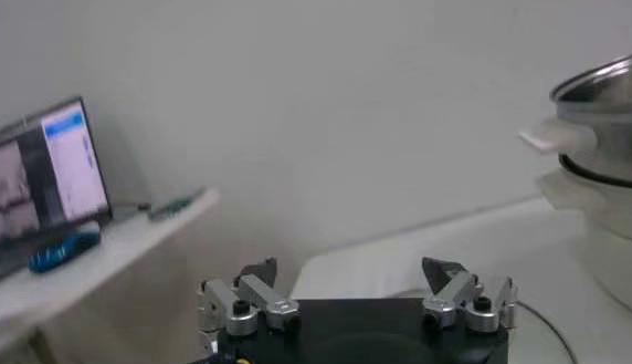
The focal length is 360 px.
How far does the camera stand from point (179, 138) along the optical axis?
76.8 centimetres

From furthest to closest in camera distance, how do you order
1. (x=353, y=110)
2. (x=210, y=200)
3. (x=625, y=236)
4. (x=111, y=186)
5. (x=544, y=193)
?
(x=111, y=186), (x=353, y=110), (x=210, y=200), (x=544, y=193), (x=625, y=236)

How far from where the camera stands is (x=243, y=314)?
0.522 ft

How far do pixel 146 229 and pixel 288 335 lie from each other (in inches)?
16.29

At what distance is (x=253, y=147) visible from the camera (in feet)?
2.43

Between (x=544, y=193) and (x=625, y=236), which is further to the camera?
(x=544, y=193)

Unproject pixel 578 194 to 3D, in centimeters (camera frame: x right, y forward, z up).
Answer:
(25.2, 33.5, -1.2)

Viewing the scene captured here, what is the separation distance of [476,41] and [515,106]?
132 millimetres

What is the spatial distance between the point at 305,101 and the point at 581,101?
0.44 meters

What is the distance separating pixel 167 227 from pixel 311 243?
0.33m

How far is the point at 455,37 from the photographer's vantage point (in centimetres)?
59.8

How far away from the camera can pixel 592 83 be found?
41.0cm

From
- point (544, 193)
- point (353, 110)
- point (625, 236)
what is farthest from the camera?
point (353, 110)

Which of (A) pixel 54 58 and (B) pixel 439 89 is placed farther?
(A) pixel 54 58

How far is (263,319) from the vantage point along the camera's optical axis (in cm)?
16.5

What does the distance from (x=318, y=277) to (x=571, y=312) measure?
0.40 metres

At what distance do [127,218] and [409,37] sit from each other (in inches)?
23.11

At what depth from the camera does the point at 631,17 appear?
54.0cm

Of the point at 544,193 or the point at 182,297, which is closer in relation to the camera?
the point at 544,193

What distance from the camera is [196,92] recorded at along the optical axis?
0.73m

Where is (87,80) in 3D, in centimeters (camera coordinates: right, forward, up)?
(-47.5, 77.0, 21.2)

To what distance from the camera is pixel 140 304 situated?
2.976ft

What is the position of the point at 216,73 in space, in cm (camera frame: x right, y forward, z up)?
(-19.3, 70.9, 21.0)
